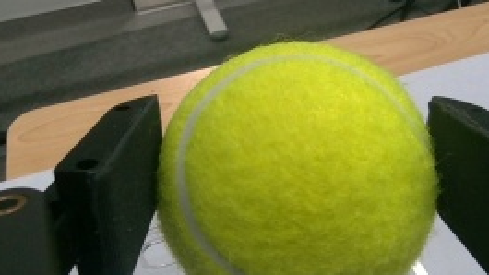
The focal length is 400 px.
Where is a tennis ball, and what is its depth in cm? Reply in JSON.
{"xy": [296, 181], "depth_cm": 8.3}
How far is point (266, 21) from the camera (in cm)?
160.6
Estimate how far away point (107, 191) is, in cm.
7.5
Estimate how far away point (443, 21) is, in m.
0.475
